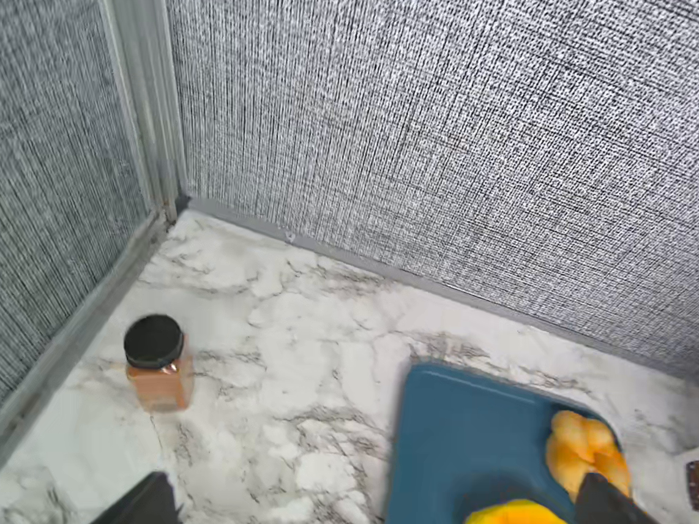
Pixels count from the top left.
Prompt: In the unaltered camera image, is the black lid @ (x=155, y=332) to the right or left of the gripper?
Response: Left

Prompt: Would the black lid be in the half of this photo touching the neighbouring image if the neighbour went on the right?
Response: No

Prompt: When laying out callouts, which side of the spice jar, right or left, is farther from the gripper?
Response: Left

